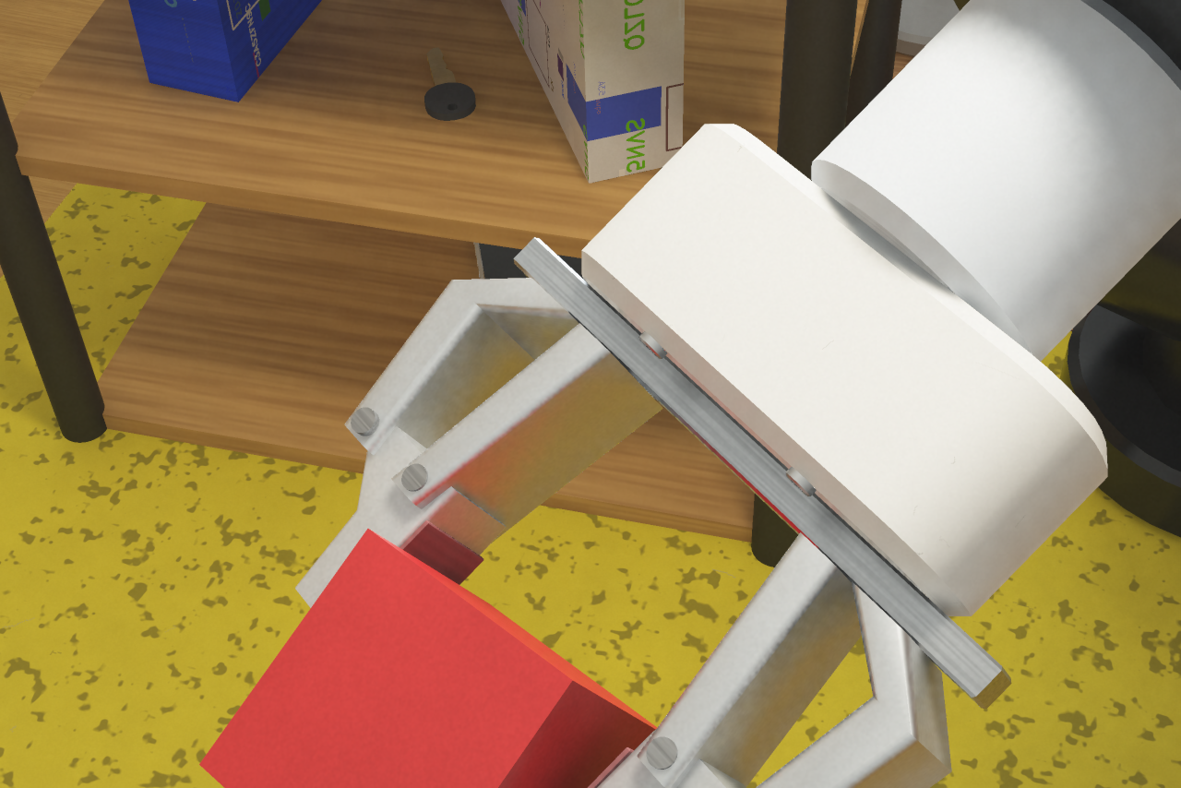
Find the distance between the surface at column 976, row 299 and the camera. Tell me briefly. 25 cm or so.
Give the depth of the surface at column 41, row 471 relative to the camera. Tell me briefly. The depth is 75 cm.
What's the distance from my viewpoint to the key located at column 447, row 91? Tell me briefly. Maybe 67 cm.
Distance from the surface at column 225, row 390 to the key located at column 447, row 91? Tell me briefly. It comes to 18 cm.
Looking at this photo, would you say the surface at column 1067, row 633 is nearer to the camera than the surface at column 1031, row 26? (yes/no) No
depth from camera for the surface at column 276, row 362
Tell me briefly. 78 cm or so.
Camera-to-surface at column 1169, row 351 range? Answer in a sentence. The camera is 70 cm from the surface at column 1169, row 351.
